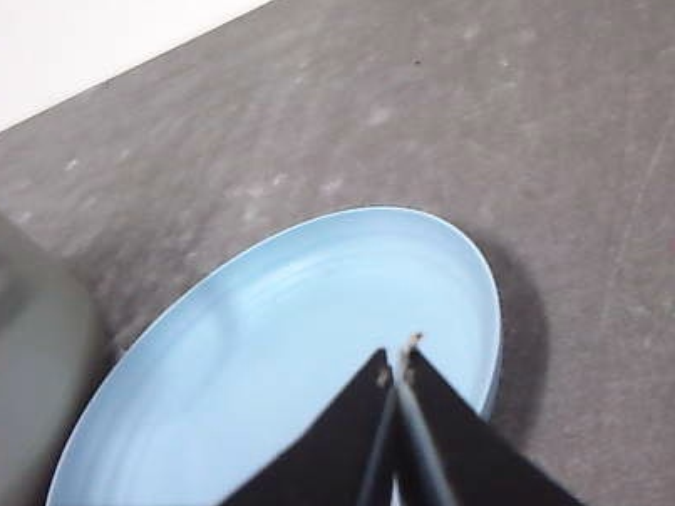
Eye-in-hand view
Operator: Is the spot at pixel (x=203, y=113) nearer to the camera than the blue plate @ (x=265, y=376), or the other way round? If something is missing from the image, reply can't see it.
Robot: The blue plate @ (x=265, y=376), by the look of it.
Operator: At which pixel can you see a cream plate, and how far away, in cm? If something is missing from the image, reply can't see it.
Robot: can't see it
